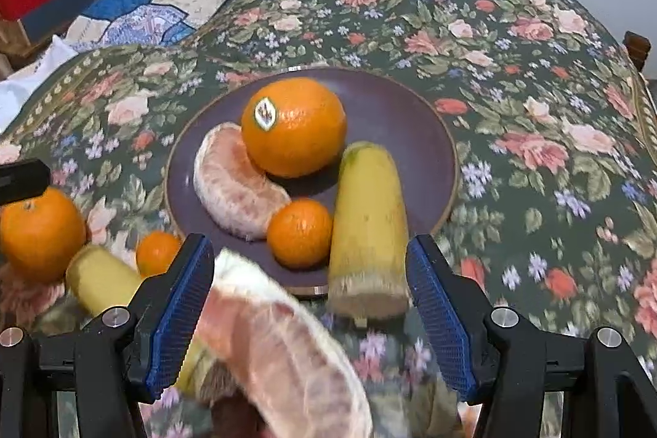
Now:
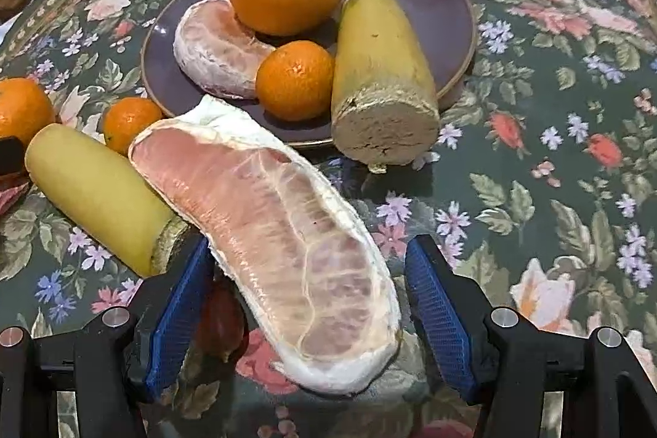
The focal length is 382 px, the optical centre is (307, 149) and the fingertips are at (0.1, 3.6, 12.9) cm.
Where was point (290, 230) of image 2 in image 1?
[294, 368]
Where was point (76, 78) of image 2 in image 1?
[102, 188]
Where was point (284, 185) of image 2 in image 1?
[289, 334]
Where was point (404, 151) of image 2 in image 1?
[382, 311]
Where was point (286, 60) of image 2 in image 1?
[293, 223]
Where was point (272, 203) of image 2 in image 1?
[281, 349]
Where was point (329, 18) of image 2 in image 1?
[331, 164]
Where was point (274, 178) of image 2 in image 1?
[281, 329]
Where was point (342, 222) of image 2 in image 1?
[331, 360]
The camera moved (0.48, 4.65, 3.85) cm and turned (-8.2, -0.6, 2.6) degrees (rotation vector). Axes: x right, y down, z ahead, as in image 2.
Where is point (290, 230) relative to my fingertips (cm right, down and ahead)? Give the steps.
In image 1: (294, 368)
Lens distortion: too large to triangulate
Depth by eye ~ 11.3 cm
Right of the camera = (x - centre x) * depth / focal length = (290 - 307) * 11.3 / 382 = -0.5 cm
Down from the camera = (y - centre y) * depth / focal length = (230 - 149) * 11.3 / 382 = 2.4 cm
From the fingertips = (right, down, depth) - fingertips = (-0.5, 2.4, 11.3) - (0.1, 3.6, 12.9) = (-0.6, -1.2, -1.6) cm
Would closing now pinch that exact spot? maybe
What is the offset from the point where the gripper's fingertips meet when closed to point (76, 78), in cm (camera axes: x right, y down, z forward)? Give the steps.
In image 1: (102, 188)
Lens distortion: too large to triangulate
Depth by eye ~ 21.8 cm
Right of the camera ~ -15.4 cm
Down from the camera ~ -4.8 cm
From the fingertips = (right, down, depth) - fingertips = (-15.4, -4.8, 21.8) - (0.1, 3.6, 12.9) = (-15.5, -8.4, 8.9) cm
Would closing now pinch that exact spot? no
